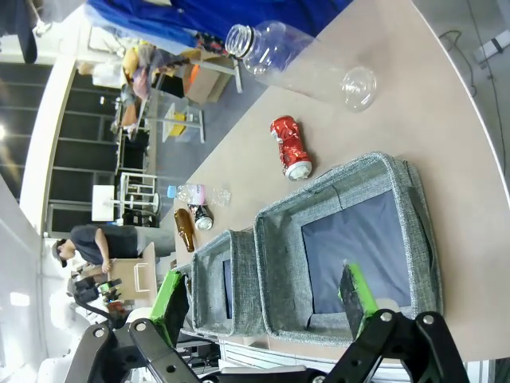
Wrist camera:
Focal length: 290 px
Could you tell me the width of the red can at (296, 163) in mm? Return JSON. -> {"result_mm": 43}
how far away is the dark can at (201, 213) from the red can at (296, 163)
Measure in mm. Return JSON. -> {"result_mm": 498}
